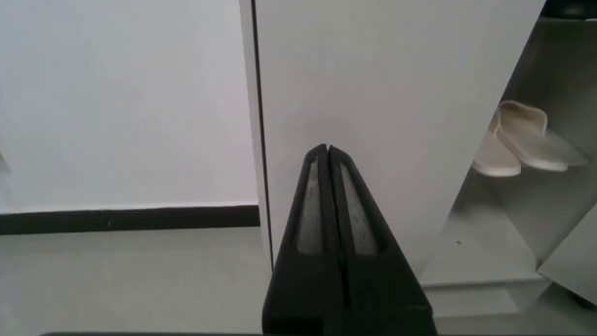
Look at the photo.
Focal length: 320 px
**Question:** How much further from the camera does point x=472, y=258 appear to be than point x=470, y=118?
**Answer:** approximately 0.269 m

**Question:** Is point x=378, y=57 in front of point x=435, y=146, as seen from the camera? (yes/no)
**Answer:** yes

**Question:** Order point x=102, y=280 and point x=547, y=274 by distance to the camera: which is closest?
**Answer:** point x=547, y=274

